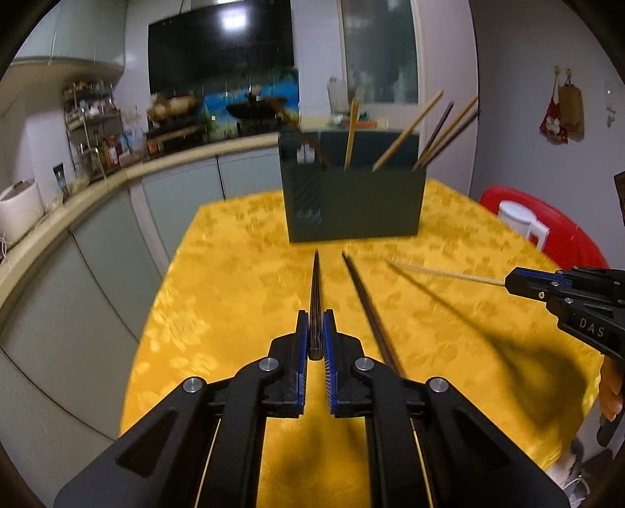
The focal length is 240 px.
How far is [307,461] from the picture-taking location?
129 millimetres

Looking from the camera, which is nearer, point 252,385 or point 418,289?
point 252,385

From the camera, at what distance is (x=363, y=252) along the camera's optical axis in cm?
34.1

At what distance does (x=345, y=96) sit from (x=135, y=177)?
4.016ft

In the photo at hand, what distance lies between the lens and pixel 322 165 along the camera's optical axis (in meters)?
0.299

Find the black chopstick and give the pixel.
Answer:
[315, 289]

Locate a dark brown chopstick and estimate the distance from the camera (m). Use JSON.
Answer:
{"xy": [367, 309], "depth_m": 0.248}

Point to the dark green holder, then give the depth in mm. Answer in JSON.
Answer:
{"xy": [354, 203], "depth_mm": 333}

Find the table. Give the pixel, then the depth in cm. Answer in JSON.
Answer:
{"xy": [219, 297], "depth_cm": 28.1}

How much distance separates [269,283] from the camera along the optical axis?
0.299 m

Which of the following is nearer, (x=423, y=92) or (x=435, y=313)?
(x=435, y=313)

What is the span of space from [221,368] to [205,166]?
2.951ft

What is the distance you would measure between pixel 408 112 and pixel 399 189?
0.706 meters

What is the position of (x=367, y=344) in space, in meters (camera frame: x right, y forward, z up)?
(0.053, 0.215, -0.081)

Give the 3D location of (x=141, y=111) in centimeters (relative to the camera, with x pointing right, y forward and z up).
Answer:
(-106.6, 100.9, 93.0)

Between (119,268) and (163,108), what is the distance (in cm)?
74.4

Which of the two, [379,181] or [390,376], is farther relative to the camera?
[379,181]

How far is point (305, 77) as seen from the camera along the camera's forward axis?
3.889 ft

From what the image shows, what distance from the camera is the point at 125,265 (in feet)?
2.507

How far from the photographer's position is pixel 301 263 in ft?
1.083

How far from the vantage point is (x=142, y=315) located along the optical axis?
82.8cm
